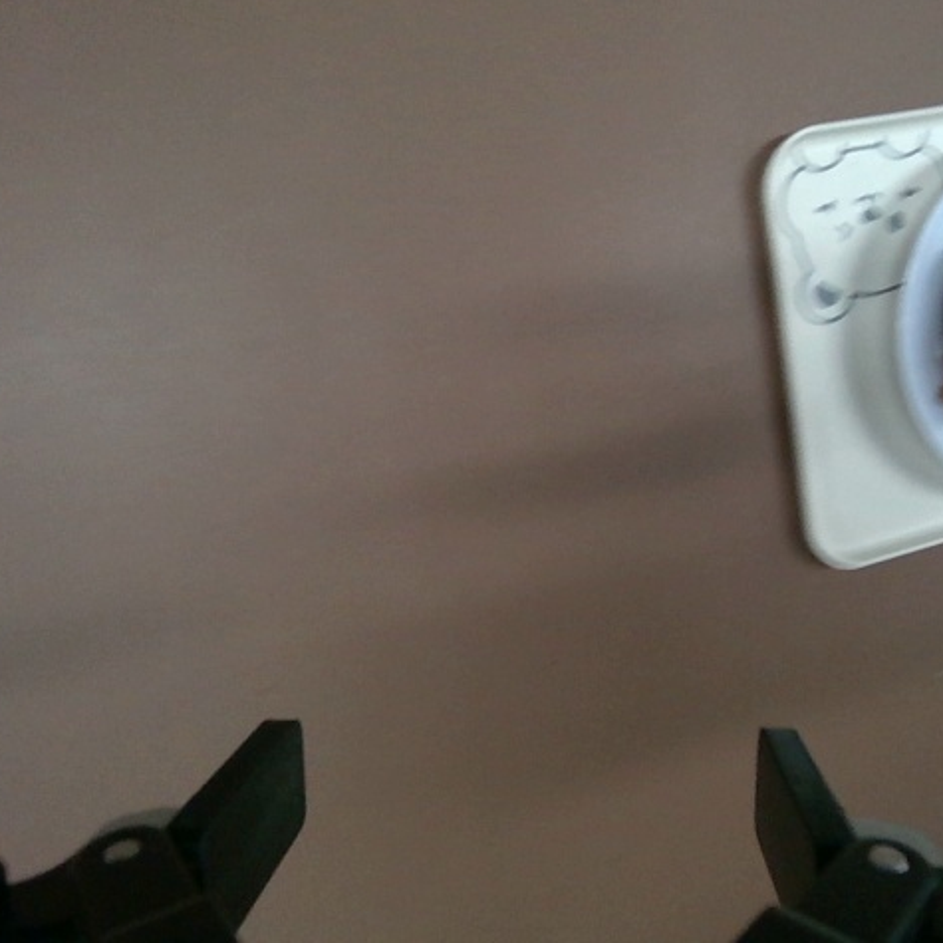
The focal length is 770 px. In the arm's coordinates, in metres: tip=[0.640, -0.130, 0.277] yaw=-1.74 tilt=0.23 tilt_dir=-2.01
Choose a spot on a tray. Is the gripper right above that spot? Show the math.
Tray: pixel (880, 497)
Spot straight below the gripper: (450, 516)
Gap right in the image ≈ 0.274 m
Gap up in the image ≈ -0.006 m (as if seen from straight overhead; perspective puts the point's pixel above the landing spot)
Image right, in the arm's axes = (cos(yaw), sin(yaw)) = (cos(-1.74), sin(-1.74)) = (-0.168, -0.986)
Image up, in the arm's axes = (-sin(yaw), cos(yaw)) = (0.986, -0.168)
Move = gap right × image right + gap up × image up = 0.274 × (-0.168, -0.986) + (-0.006) × (0.986, -0.168) = (-0.052, -0.269) m
Target = tip + move = (0.640, -0.130) + (-0.052, -0.269) = (0.588, -0.399) m
Distance to move = √((-0.052)² + (-0.269)²) = 0.274 m
Lined up (within 0.02 m)? 0.274 ≥ 0.02, so no
